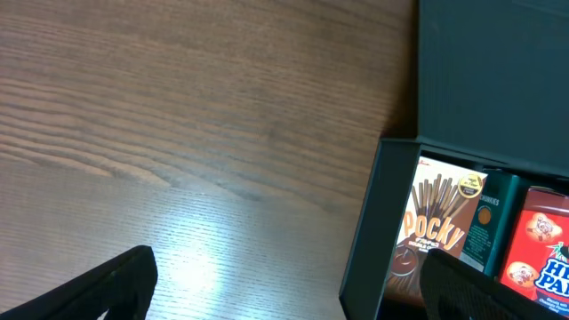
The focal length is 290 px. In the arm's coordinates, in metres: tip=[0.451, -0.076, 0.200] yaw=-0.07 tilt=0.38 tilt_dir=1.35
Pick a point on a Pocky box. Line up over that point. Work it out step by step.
Pocky box: pixel (447, 183)
Going straight down, the gripper lands at: (273, 177)
Gap right in the image: about 0.169 m
Gap up in the image: about -0.002 m
Image right, in the arm's axes = (cos(yaw), sin(yaw)) = (cos(-0.07), sin(-0.07)) = (0.998, -0.070)
Image up, in the arm's axes = (-sin(yaw), cos(yaw)) = (0.070, 0.998)
Move = gap right * image right + gap up * image up = 0.169 * (0.998, -0.070) + (-0.002) * (0.070, 0.998) = (0.169, -0.014) m
New position = tip + move = (0.451, -0.076) + (0.169, -0.014) = (0.620, -0.090) m
Length of the move = sqrt(0.169^2 + (-0.014)^2) = 0.170 m
Lined up already (within 0.02 m)? 0.170 >= 0.02, so no
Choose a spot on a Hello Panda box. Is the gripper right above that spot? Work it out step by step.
Hello Panda box: pixel (534, 275)
Going straight down, the gripper lands at: (273, 177)
Gap right in the image: about 0.211 m
Gap up in the image: about -0.069 m
Image right, in the arm's axes = (cos(yaw), sin(yaw)) = (cos(-0.07), sin(-0.07)) = (0.998, -0.070)
Image up, in the arm's axes = (-sin(yaw), cos(yaw)) = (0.070, 0.998)
Move = gap right * image right + gap up * image up = 0.211 * (0.998, -0.070) + (-0.069) * (0.070, 0.998) = (0.206, -0.084) m
New position = tip + move = (0.451, -0.076) + (0.206, -0.084) = (0.657, -0.160) m
Length of the move = sqrt(0.206^2 + (-0.084)^2) = 0.222 m
Lined up (within 0.02 m)? 0.222 >= 0.02, so no
